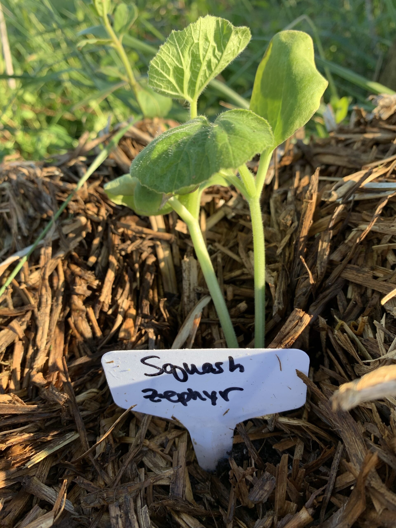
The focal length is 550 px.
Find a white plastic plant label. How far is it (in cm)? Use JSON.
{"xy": [208, 388], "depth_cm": 17.1}
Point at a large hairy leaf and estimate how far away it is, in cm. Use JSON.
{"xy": [201, 150], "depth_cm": 14.4}
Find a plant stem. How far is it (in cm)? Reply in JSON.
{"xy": [207, 271], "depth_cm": 19.0}
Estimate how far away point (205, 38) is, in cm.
16.2
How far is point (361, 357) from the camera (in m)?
0.174
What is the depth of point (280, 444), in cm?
17.2
